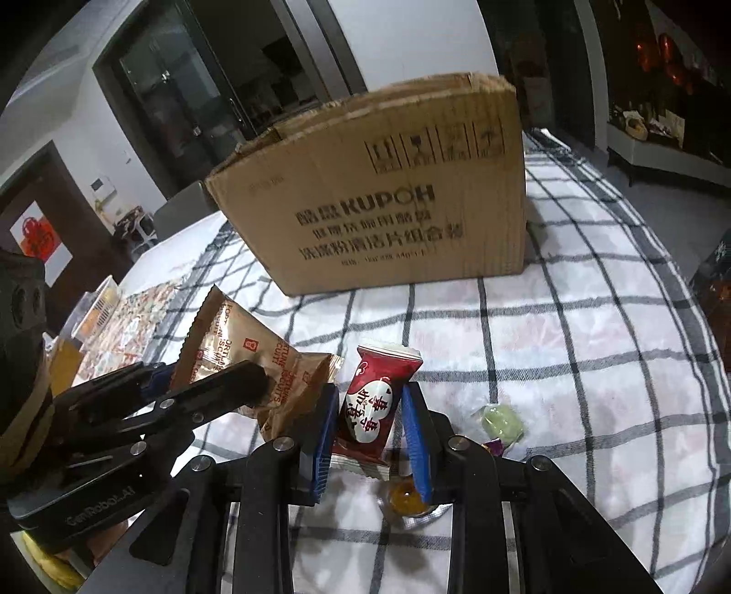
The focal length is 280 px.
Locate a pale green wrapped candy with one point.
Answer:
[503,423]

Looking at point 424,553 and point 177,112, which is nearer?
point 424,553

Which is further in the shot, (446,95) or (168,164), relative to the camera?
(168,164)

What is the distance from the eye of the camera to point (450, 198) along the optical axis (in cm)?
16.9

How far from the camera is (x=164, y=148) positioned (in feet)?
4.297

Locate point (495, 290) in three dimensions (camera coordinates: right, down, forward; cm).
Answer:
(10.2, -1.9, 21.2)

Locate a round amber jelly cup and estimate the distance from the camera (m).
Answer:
(405, 498), 0.128 m

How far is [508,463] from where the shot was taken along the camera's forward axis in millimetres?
68

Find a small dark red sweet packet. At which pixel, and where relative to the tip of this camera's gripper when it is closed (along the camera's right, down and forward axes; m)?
(373, 402), offset (0.000, -0.001, -0.018)

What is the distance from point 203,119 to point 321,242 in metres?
1.755

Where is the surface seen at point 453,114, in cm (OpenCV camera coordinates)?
(4.6, -11.1, 12.2)

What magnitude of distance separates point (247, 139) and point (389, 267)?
161.3cm

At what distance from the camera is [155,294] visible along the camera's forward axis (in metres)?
0.501

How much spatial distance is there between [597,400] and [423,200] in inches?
6.92

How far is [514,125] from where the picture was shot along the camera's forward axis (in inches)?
4.65

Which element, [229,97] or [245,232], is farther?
[229,97]

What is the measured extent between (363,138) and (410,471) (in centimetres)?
20.1

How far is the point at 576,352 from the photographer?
0.155 m

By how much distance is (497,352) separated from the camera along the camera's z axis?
0.179 meters

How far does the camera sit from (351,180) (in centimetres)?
17.0

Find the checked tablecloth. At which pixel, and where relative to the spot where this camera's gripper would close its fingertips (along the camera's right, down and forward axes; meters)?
(571,366), offset (0.134, -0.002, 0.022)
